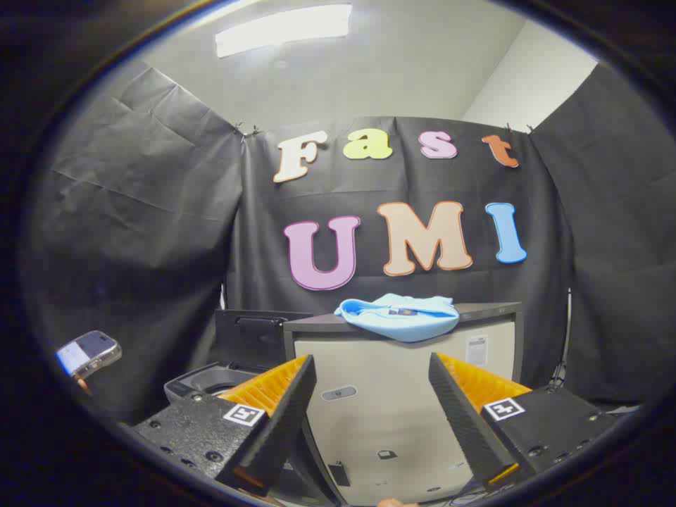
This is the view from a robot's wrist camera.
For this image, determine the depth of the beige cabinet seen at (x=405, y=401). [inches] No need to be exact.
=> Approximately 10 in.
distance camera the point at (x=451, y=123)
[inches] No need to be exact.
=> Approximately 36 in.
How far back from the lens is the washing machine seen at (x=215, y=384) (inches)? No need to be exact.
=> Approximately 18 in.
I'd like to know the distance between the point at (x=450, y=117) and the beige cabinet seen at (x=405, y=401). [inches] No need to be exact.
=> Approximately 102 in.
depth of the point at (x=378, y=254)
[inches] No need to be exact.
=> Approximately 32 in.
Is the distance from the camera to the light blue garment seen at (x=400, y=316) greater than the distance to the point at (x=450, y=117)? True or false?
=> False.
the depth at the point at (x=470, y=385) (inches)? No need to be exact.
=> Approximately 3 in.
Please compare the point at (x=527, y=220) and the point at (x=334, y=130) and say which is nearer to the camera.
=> The point at (x=527, y=220).
